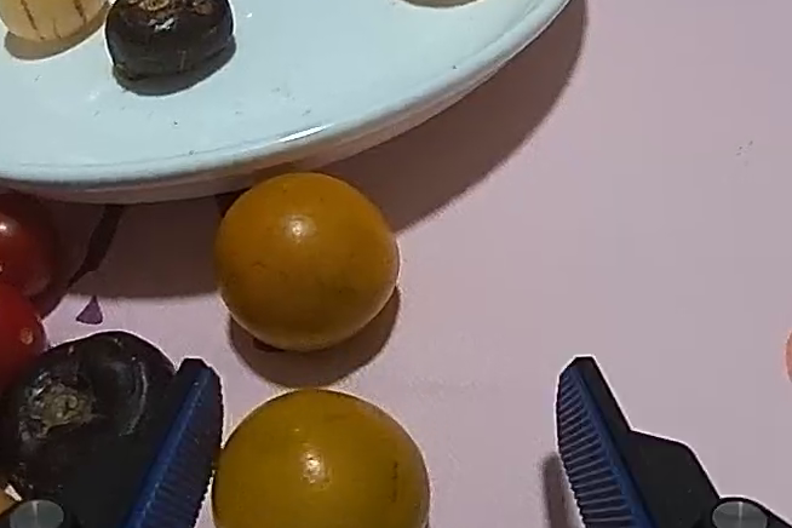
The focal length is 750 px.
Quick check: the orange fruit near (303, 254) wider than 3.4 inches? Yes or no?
No

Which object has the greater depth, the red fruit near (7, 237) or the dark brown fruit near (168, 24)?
The dark brown fruit

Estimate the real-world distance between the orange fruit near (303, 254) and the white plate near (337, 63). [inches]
3.6 inches

